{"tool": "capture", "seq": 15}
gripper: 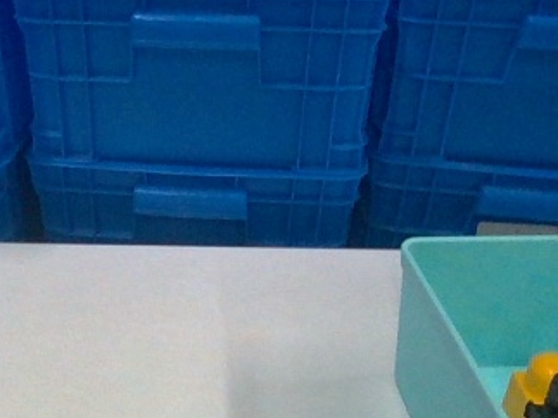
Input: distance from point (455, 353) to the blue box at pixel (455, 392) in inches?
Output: 0.9 in
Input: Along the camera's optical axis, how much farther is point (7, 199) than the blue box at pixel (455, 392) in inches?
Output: 9.8 in
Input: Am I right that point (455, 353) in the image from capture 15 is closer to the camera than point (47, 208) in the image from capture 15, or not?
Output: Yes
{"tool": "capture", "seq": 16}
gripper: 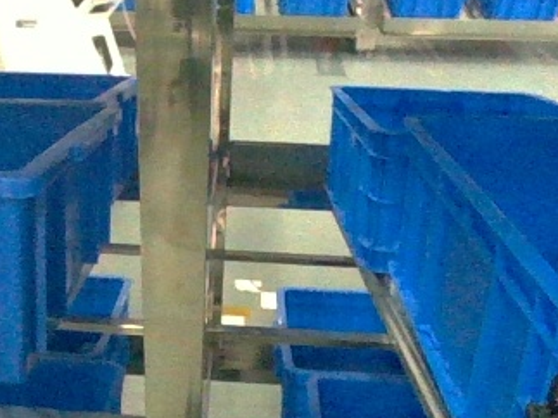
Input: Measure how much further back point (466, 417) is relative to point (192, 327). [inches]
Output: 2.9 in
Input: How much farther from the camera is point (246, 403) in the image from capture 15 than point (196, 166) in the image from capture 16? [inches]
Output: 3.3 in
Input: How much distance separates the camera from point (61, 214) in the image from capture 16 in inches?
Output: 22.1 in
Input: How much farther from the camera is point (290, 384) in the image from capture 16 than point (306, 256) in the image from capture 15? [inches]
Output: 16.8 in
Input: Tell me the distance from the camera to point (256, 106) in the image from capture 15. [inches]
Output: 23.9 in
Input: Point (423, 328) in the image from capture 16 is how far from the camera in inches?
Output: 24.3 in
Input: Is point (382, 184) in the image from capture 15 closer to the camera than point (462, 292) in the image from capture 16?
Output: No
